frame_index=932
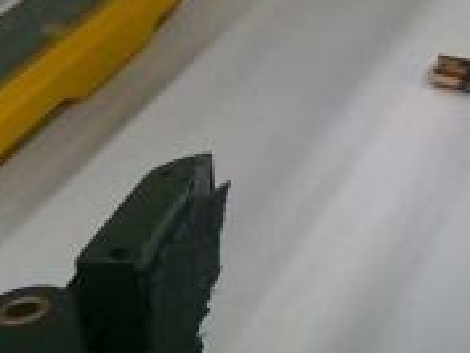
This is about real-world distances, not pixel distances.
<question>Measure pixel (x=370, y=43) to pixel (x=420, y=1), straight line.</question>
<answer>4.6cm</answer>
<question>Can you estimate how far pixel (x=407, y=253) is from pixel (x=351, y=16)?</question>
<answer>14.7cm</answer>
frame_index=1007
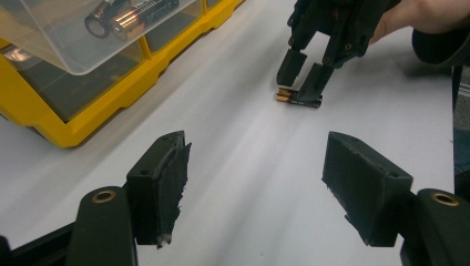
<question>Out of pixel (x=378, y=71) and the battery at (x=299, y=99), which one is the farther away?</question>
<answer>Pixel (x=378, y=71)</answer>
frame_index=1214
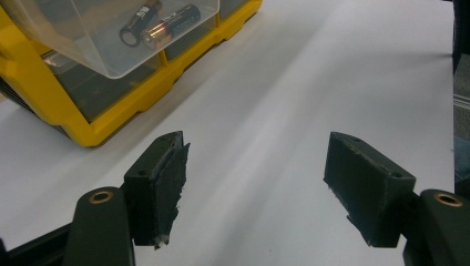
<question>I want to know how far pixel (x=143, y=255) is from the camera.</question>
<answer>19.4cm</answer>
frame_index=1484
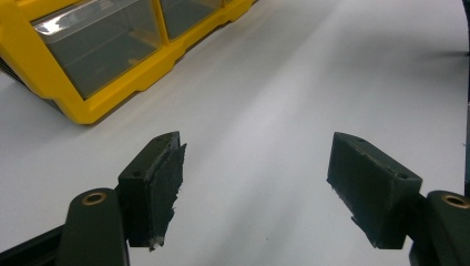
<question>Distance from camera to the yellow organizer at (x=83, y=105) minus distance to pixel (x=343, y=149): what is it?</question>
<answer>13.4cm</answer>
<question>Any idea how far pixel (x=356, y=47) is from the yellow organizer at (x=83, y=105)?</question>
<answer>35.3cm</answer>
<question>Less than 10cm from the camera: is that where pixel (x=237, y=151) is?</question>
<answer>Nope</answer>
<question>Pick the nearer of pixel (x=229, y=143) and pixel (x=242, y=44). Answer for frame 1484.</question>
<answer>Pixel (x=229, y=143)</answer>
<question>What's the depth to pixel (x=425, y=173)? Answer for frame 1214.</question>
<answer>23.9cm</answer>
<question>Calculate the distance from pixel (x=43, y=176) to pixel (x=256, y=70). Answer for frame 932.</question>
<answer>11.1cm</answer>
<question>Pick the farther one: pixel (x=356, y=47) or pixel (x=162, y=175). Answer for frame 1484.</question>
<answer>Pixel (x=356, y=47)</answer>
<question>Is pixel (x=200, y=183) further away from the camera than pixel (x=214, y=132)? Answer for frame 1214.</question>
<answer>Nope</answer>
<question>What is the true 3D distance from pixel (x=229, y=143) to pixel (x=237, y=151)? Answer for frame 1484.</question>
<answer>1.2cm</answer>
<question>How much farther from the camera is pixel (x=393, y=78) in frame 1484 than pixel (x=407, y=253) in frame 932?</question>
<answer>8.3cm</answer>
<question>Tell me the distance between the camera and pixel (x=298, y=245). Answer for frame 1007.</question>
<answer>18.8cm</answer>
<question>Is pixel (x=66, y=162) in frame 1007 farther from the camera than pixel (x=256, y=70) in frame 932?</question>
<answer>Nope</answer>
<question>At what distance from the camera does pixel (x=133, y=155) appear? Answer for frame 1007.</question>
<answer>23.9cm</answer>
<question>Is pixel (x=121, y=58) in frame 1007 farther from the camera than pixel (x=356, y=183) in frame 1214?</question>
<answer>Yep</answer>
